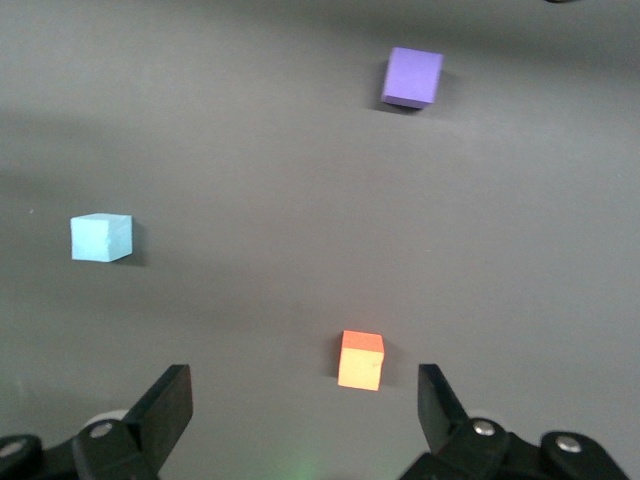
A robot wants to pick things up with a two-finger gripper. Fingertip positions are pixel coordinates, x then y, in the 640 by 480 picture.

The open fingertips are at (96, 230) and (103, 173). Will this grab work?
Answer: No

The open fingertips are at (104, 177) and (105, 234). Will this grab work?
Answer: No

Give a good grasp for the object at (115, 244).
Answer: [[84, 213], [120, 261]]

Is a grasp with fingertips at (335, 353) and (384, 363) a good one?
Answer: Yes

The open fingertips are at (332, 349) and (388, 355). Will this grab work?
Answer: Yes

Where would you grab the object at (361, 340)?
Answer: [[333, 355], [385, 362]]

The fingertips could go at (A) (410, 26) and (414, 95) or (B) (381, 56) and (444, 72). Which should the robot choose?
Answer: B

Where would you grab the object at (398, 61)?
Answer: [[379, 75], [439, 86]]

